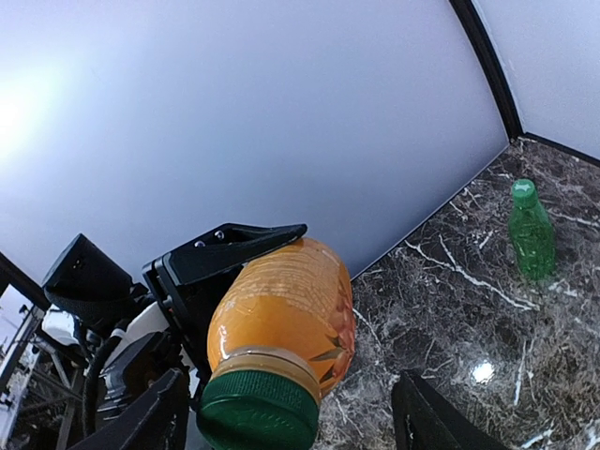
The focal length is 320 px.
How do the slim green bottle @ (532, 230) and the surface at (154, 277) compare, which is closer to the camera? surface at (154, 277)
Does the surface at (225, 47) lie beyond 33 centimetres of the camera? yes
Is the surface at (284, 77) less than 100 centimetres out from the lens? yes
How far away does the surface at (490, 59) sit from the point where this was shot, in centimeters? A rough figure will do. 49
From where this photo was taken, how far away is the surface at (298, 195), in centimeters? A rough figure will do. 56
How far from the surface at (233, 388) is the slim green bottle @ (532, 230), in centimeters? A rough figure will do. 37
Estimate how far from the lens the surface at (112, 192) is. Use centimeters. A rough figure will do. 48
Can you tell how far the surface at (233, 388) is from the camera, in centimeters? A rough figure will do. 9
